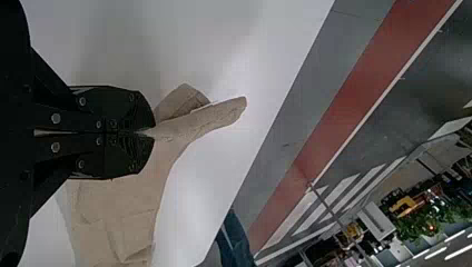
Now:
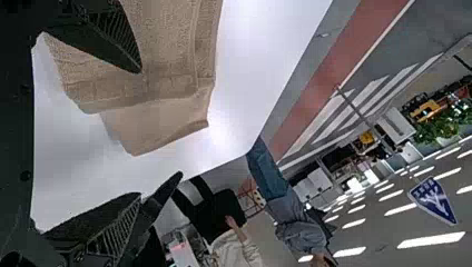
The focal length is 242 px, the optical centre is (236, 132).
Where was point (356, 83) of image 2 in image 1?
[329, 180]
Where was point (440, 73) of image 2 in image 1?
[410, 172]
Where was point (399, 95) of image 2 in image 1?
[374, 190]
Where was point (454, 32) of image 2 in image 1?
[411, 141]
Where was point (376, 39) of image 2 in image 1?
[340, 146]
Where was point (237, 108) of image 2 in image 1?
[185, 235]
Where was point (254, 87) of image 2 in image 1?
[197, 222]
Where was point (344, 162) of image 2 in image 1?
[329, 257]
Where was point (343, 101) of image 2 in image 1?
[317, 198]
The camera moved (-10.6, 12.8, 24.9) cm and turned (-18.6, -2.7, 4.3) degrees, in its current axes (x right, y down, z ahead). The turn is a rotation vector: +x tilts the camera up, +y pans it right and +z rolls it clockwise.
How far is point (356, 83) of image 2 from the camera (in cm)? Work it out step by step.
In image 1: (329, 180)
Lens distortion: small
Without the rotation = (329, 180) rotated by (18.6, 2.7, -4.3) degrees = (342, 93)
Shift in x = 342 - 356 = -14 px
Pixels from centre = 342 - 236 = 106 px
Depth = (focal length * move right - pixels from centre * move ahead) / shift = (242 * (-10.6) - 106 * 24.9) / (-14) = (-2565.2 - 2639.4) / (-14) = -5204.6 / (-14) = 371.8 cm
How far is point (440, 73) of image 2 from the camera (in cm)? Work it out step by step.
In image 1: (410, 172)
Lens distortion: small
Without the rotation = (410, 172) rotated by (18.6, 2.7, -4.3) degrees = (429, 79)
Shift in x = 429 - 440 = -11 px
Pixels from centre = 429 - 236 = 193 px
Depth = (focal length * move right - pixels from centre * move ahead) / shift = (242 * (-10.6) - 193 * 24.9) / (-11) = (-2565.2 - 4805.7) / (-11) = -7370.9 / (-11) = 670.1 cm
